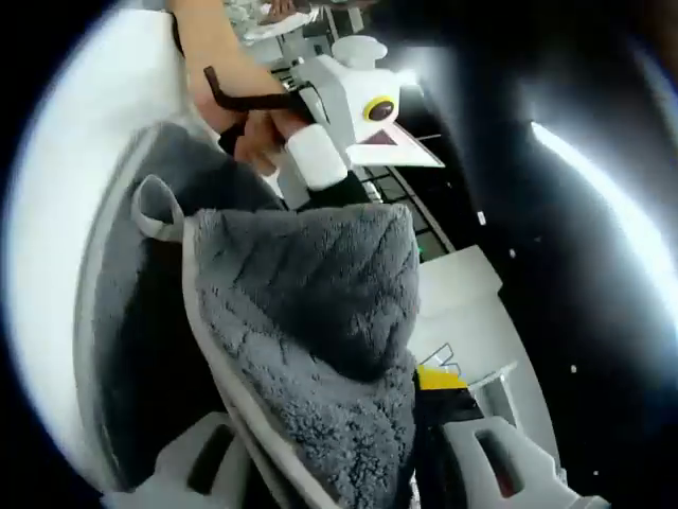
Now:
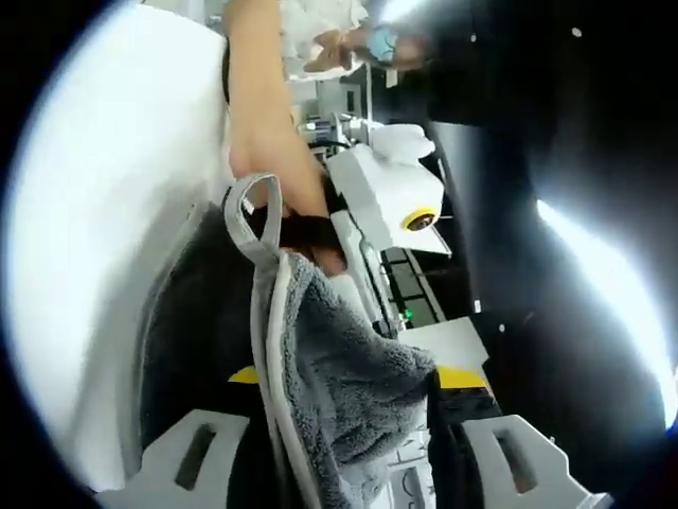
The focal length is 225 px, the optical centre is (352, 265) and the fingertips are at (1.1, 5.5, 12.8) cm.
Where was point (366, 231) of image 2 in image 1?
[329, 114]
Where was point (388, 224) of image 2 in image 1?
[351, 112]
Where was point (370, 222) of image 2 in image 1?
[333, 103]
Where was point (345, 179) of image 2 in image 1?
[309, 67]
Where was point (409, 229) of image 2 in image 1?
[371, 119]
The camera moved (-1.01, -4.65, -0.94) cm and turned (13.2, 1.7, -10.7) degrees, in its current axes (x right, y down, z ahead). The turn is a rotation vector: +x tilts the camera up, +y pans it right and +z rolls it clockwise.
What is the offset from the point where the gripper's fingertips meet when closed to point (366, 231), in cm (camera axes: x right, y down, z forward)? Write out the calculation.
In image 1: (329, 114)
Lens distortion: too large to triangulate
Depth by eye ≈ 15.2 cm
Right of the camera = (x - centre x) · depth / focal length = (366 - 352) · 15.2 / 225 = 0.9 cm
Down from the camera = (y - centre y) · depth / focal length = (231 - 265) · 15.2 / 225 = -2.3 cm
From the fingertips = (right, down, depth) - fingertips = (0.9, -2.3, 15.2) - (1.1, 5.5, 12.8) = (-0.2, -7.8, 2.4) cm
Between the fingers? no
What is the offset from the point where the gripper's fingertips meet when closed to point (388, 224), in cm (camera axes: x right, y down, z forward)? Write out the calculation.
In image 1: (351, 112)
Lens distortion: too large to triangulate
Depth by eye ≈ 14.8 cm
Right of the camera = (x - centre x) · depth / focal length = (388 - 352) · 14.8 / 225 = 2.4 cm
Down from the camera = (y - centre y) · depth / focal length = (224 - 265) · 14.8 / 225 = -2.7 cm
From the fingertips = (right, down, depth) - fingertips = (2.4, -2.7, 14.8) - (1.1, 5.5, 12.8) = (1.3, -8.2, 2.0) cm
Between the fingers? no
